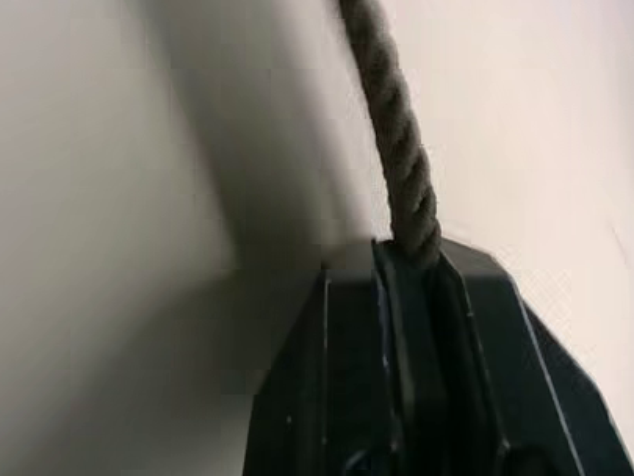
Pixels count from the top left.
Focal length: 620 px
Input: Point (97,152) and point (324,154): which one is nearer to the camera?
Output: point (97,152)
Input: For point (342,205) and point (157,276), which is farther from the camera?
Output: point (342,205)
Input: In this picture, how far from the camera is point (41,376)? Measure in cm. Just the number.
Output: 7.2
